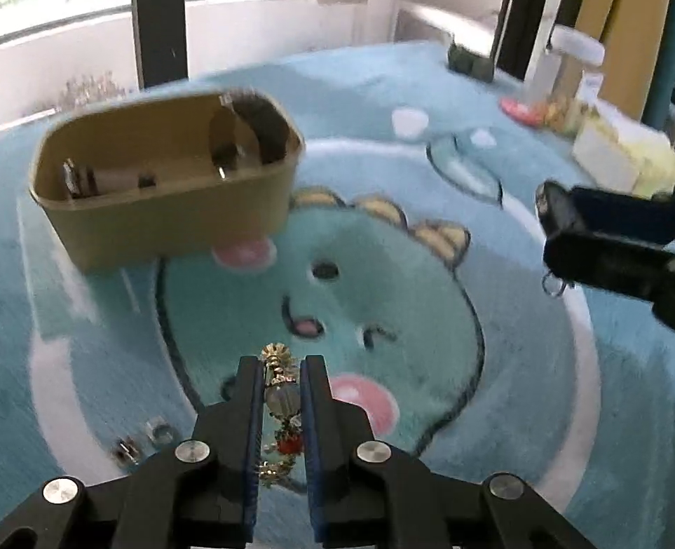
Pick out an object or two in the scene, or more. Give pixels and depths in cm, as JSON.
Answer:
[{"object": "tan box", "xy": [173, 210], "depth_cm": 21.3}]

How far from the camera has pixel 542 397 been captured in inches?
8.15

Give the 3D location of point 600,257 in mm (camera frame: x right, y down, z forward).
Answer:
(88, -4, 125)

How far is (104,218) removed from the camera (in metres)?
0.197

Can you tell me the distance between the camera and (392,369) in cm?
21.0

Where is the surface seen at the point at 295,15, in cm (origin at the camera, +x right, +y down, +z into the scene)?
(-16.9, -124.5, 181.0)

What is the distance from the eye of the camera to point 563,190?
160 mm

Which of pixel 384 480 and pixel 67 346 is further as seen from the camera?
pixel 67 346

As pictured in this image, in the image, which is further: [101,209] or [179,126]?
[179,126]

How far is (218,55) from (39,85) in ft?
2.703

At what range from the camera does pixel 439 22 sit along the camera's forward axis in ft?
6.046

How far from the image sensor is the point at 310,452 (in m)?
0.085

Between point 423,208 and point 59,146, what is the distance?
25.6 cm

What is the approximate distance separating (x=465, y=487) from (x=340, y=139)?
31.5 centimetres

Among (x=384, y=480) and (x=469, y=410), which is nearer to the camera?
(x=384, y=480)

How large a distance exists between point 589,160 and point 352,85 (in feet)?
0.843

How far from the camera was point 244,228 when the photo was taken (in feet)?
0.809

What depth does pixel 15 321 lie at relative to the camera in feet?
0.626
